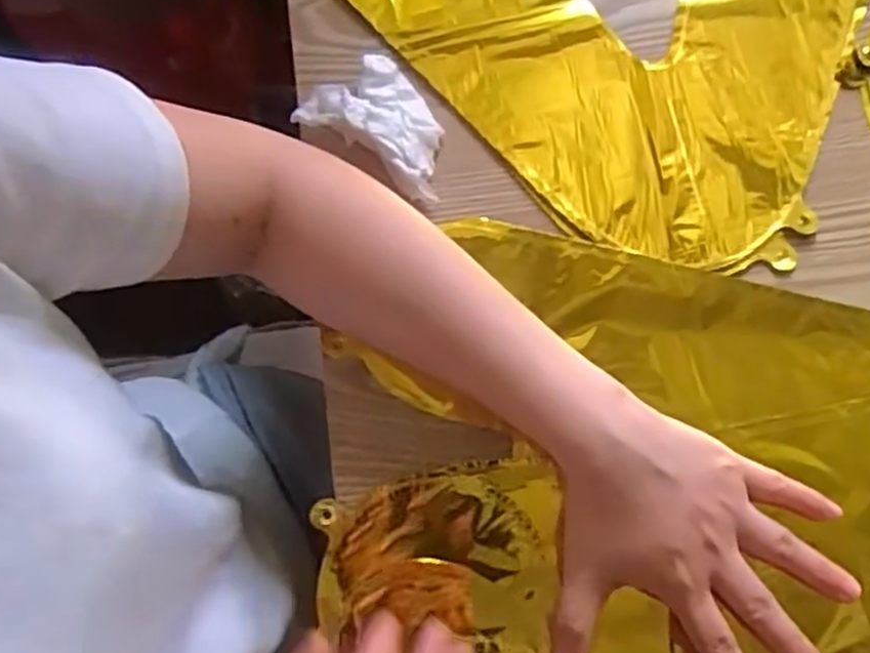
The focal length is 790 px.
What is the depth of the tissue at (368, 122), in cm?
43.0
